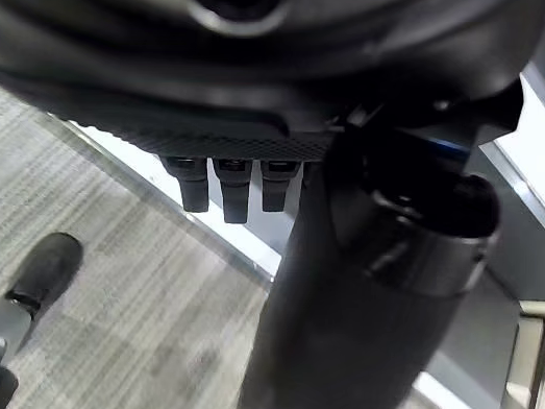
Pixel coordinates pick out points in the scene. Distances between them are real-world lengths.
From point (229, 253), how far is point (312, 383)? A rough figure will do.
about 0.56 m
How far is point (78, 346) located from point (219, 391)? A rough figure will do.
about 0.25 m
Work out how far point (312, 383) is from the camera's viewpoint. A rough figure will do.
about 0.06 m
